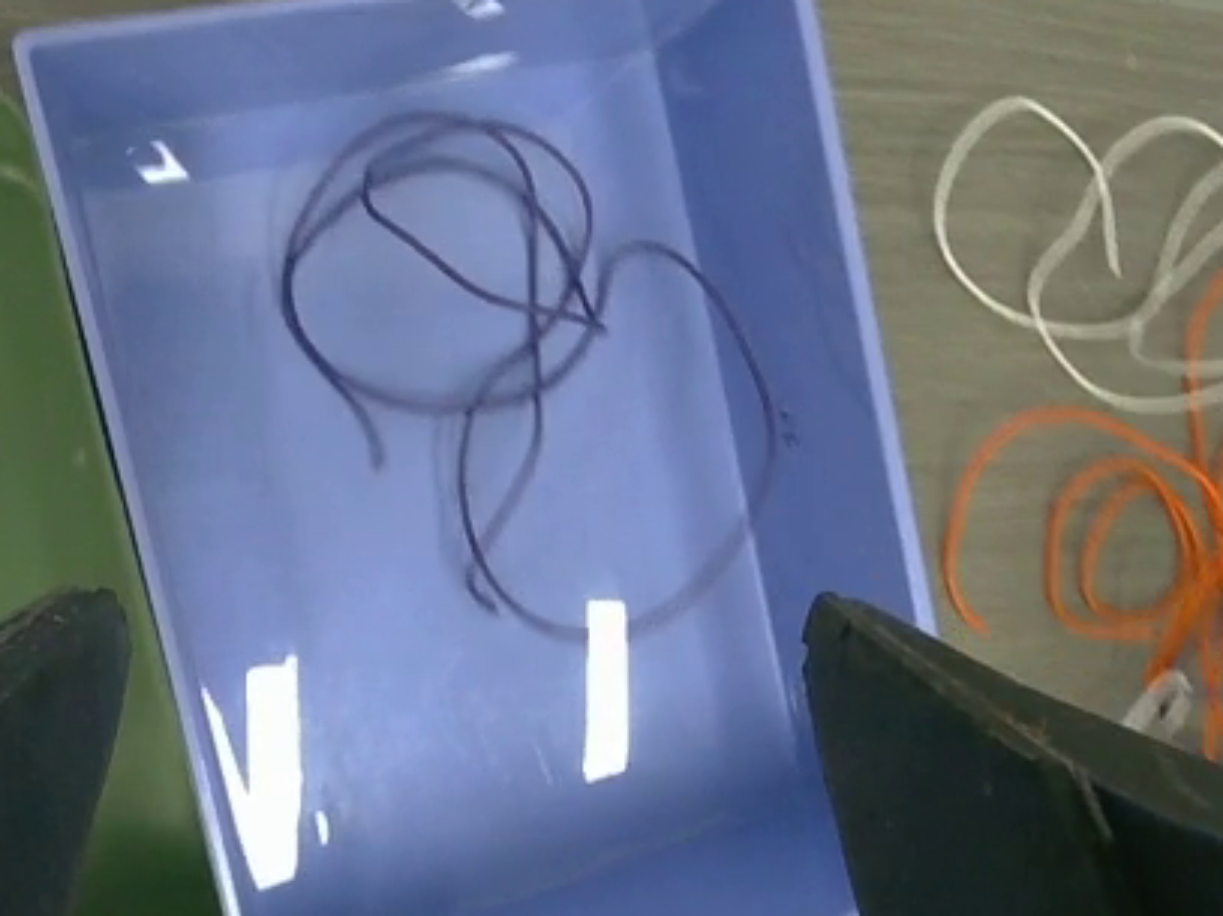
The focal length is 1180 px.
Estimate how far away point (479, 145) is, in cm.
31.2
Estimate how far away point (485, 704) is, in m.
0.317
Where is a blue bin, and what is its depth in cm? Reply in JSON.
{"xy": [491, 827], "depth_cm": 31.8}
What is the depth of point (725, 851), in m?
0.316
